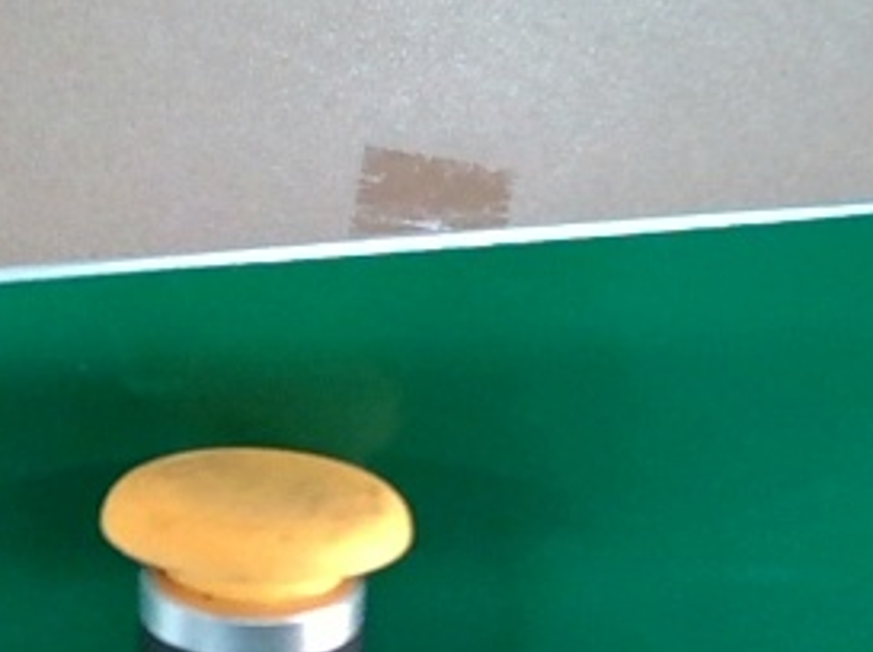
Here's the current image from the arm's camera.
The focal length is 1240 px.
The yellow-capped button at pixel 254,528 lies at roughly 15.6 cm from the camera.
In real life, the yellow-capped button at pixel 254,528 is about 3.9 cm long.
